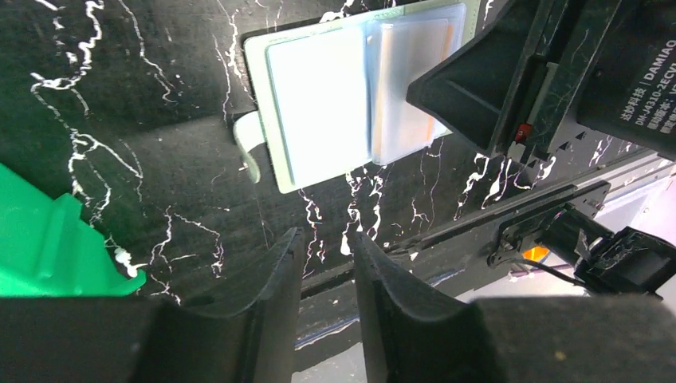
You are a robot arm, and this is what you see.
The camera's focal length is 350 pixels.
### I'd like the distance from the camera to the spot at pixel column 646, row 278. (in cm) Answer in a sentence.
Along the camera's viewing axis, the spot at pixel column 646, row 278 is 34.5 centimetres out.

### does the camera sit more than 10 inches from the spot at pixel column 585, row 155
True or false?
True

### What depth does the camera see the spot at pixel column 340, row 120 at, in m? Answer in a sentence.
The spot at pixel column 340, row 120 is at a depth of 0.234 metres.

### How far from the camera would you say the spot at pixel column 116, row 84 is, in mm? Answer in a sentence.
In camera coordinates, the spot at pixel column 116, row 84 has a depth of 172 millimetres.

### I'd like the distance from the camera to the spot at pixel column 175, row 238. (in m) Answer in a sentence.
The depth of the spot at pixel column 175, row 238 is 0.235 metres.

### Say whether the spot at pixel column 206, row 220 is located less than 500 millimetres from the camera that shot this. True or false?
True

